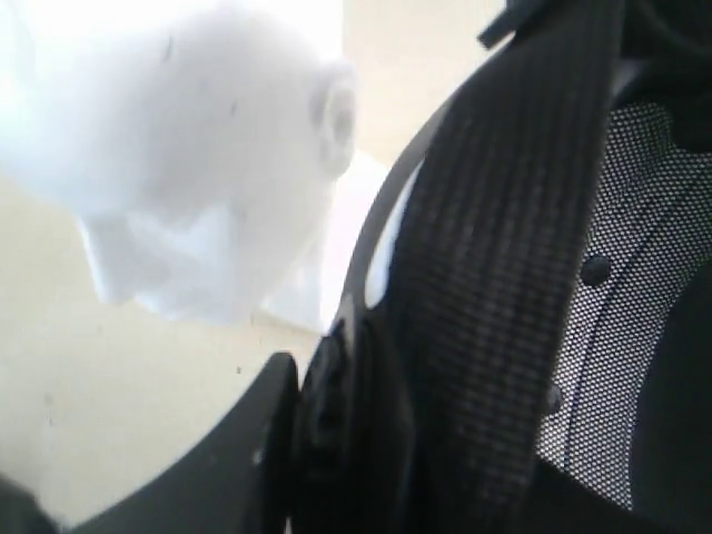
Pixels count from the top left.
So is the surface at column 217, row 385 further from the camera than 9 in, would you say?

yes

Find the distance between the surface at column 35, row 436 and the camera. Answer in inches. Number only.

21.9

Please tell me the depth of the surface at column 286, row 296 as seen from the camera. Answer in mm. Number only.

438

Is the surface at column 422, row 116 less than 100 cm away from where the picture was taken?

yes

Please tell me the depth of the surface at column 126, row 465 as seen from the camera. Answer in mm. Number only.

510

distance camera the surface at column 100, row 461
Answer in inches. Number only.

20.5

